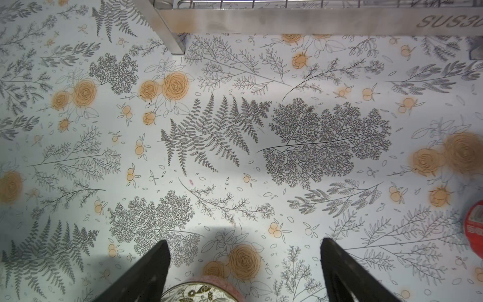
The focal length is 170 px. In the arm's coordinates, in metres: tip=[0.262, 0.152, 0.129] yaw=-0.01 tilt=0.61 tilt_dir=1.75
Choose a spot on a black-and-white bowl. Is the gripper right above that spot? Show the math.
Black-and-white bowl: pixel (201, 292)
Where the gripper would land: (257, 209)
Gap right in the image ~ -0.065 m
Gap up in the image ~ -0.089 m
Image right, in the arm's axes = (cos(yaw), sin(yaw)) = (cos(-0.01), sin(-0.01)) = (1.000, -0.010)
Image up, in the arm's axes = (-sin(yaw), cos(yaw)) = (0.010, 1.000)
Move = gap right * image right + gap up * image up = -0.065 * (1.000, -0.010) + (-0.089) * (0.010, 1.000) = (-0.066, -0.088) m
Target = tip + move = (0.262, 0.152) + (-0.066, -0.088) = (0.196, 0.064) m
Distance to move = sqrt((-0.066)**2 + (-0.088)**2) = 0.110 m
Lined up (within 0.02 m)? 0.110 >= 0.02, so no
